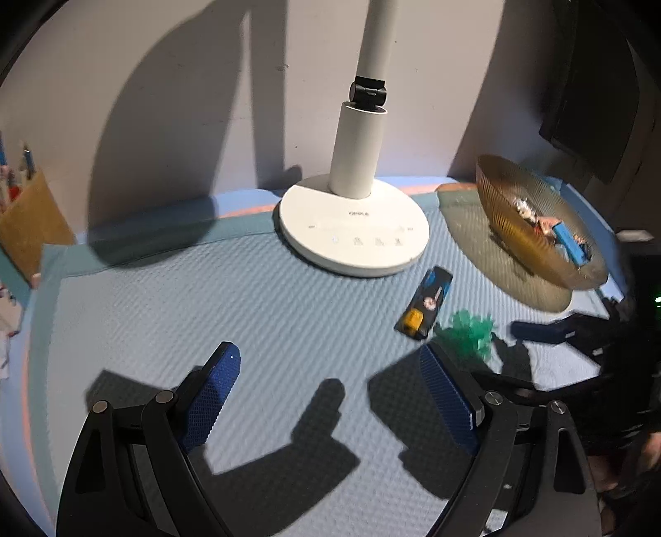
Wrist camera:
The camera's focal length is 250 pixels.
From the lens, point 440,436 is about 14.0 centimetres away.
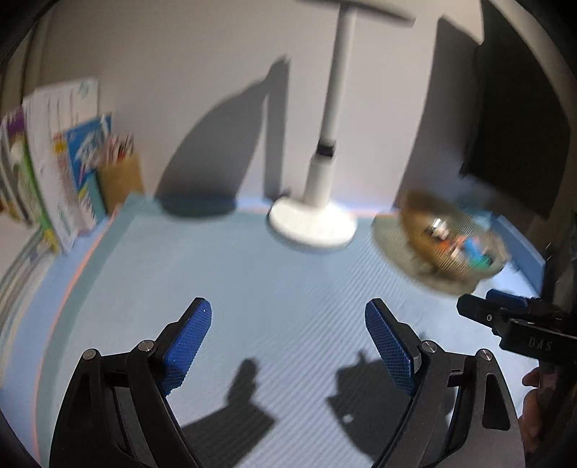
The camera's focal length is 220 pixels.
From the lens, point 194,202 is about 42.1 centimetres away.
